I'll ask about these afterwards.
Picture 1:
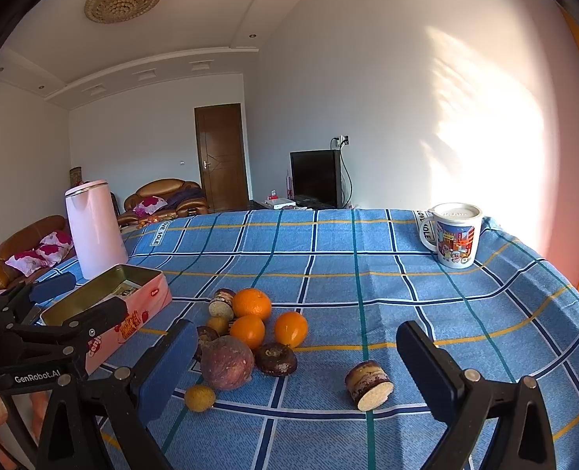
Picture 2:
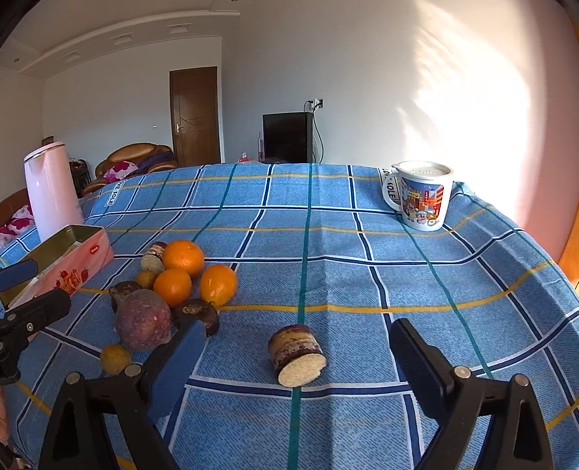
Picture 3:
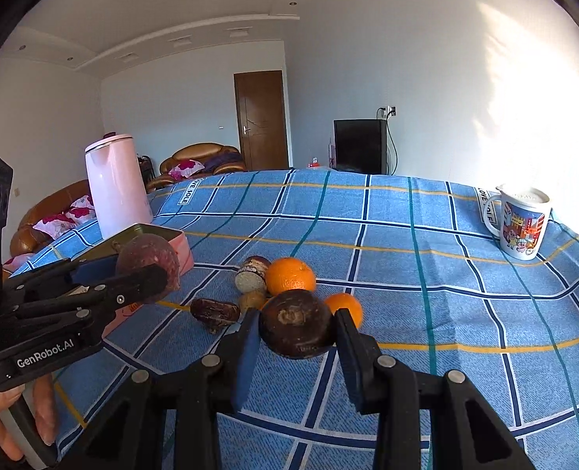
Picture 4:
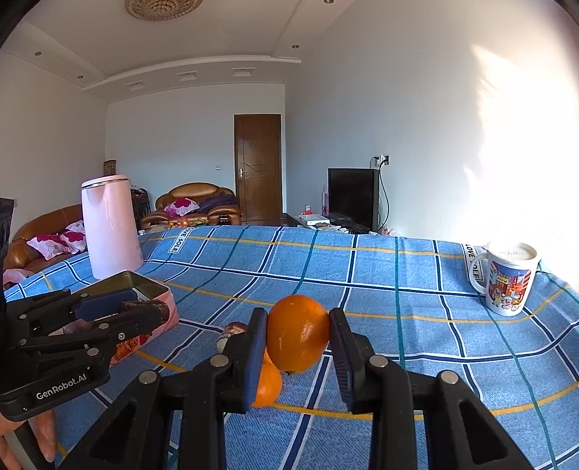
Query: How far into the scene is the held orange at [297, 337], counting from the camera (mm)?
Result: 106 mm
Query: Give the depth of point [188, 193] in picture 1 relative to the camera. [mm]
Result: 3467 mm
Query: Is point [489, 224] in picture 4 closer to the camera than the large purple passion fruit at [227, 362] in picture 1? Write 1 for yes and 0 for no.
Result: 0
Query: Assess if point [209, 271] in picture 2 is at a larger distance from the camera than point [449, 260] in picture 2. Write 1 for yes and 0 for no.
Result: 0
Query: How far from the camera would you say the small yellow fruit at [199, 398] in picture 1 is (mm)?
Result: 153 mm
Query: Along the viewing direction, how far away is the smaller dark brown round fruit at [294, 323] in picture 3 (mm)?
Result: 107 mm
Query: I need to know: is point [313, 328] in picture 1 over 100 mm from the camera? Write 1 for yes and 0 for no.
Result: 1
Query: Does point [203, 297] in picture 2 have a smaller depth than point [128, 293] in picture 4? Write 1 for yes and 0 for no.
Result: 0
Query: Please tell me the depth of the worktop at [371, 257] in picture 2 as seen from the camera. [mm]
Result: 275 mm
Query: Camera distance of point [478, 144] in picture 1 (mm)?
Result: 773 mm
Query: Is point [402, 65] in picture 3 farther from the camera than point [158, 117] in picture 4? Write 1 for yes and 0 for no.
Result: 0
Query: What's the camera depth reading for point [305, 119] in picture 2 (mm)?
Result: 1504 mm
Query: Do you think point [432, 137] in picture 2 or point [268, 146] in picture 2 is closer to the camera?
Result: Point [432, 137] in picture 2
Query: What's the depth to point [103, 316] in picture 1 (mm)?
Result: 112 mm
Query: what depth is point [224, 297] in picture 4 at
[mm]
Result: 347 mm
